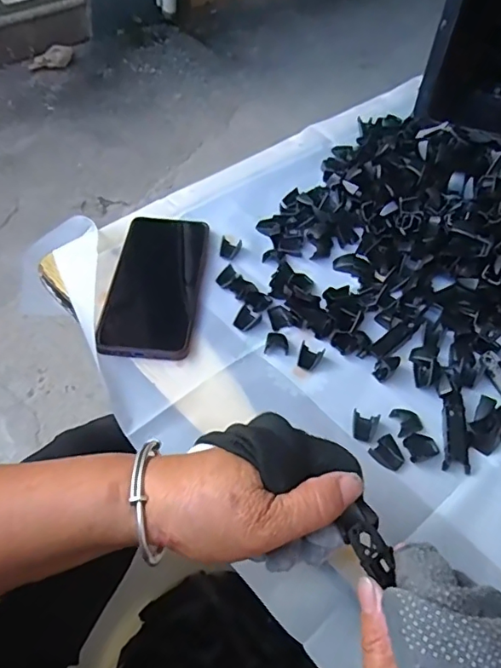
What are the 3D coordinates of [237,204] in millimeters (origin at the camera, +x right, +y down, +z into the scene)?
(-14, -136, 557)

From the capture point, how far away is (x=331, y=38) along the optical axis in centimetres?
181.6

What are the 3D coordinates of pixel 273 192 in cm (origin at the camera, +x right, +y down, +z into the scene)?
(2.4, -15.4, 57.4)

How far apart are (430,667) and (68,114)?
4.960ft

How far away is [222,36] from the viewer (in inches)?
69.69

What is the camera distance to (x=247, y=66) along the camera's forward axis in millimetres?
1681

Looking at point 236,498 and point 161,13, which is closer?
point 236,498

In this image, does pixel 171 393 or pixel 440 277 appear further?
pixel 440 277

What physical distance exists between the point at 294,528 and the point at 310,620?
0.123 metres

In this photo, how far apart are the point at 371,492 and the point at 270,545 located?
0.440ft

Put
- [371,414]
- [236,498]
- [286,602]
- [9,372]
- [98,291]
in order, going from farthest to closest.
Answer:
1. [9,372]
2. [98,291]
3. [371,414]
4. [286,602]
5. [236,498]

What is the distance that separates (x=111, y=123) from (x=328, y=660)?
140.4 cm

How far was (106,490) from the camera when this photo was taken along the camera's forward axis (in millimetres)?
259

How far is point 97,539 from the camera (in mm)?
260

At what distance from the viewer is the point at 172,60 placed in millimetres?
1655

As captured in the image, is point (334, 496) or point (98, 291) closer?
point (334, 496)

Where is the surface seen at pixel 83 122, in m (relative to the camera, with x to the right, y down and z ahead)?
(-0.444, -0.562, 1.405)

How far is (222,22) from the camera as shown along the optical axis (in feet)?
5.962

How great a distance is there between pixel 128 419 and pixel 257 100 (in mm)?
1420

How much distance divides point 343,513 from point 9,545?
0.535ft

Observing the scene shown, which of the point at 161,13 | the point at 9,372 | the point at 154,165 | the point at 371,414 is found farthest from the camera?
the point at 161,13

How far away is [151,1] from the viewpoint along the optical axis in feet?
5.388

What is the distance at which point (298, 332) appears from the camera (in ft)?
1.479
